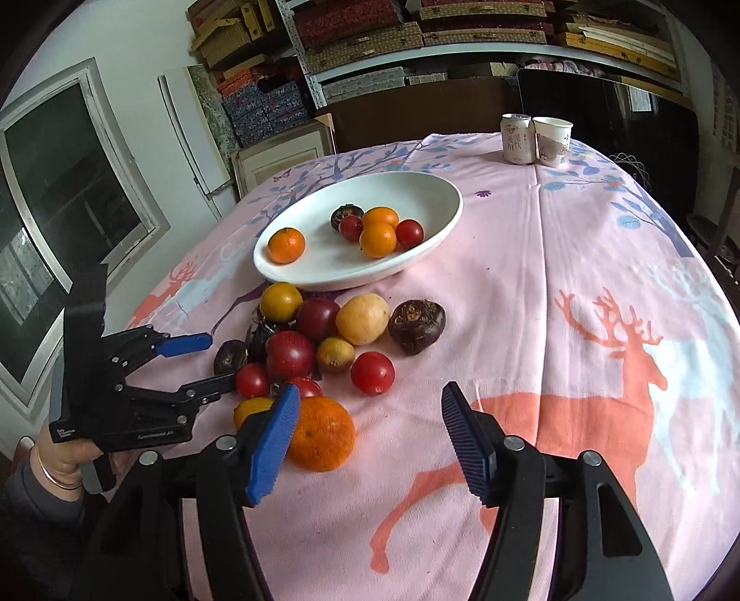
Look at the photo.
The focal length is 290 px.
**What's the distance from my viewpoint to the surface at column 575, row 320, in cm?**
18.1 centimeters

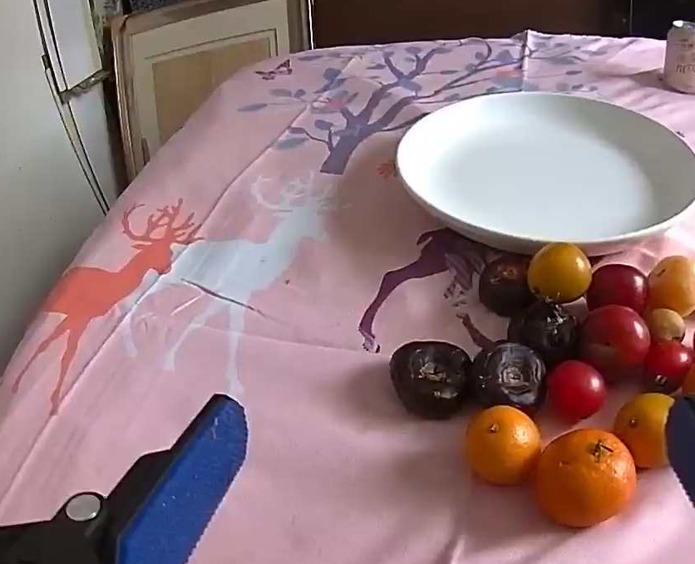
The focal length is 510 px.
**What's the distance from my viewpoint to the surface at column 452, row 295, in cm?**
32.7 centimeters

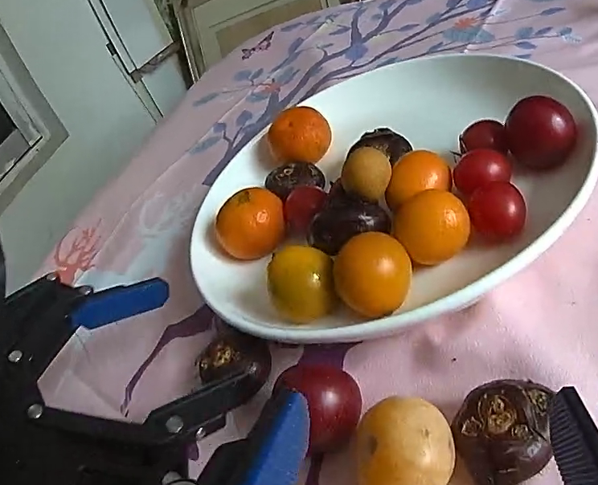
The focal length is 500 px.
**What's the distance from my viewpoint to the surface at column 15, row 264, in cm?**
120.7 centimeters

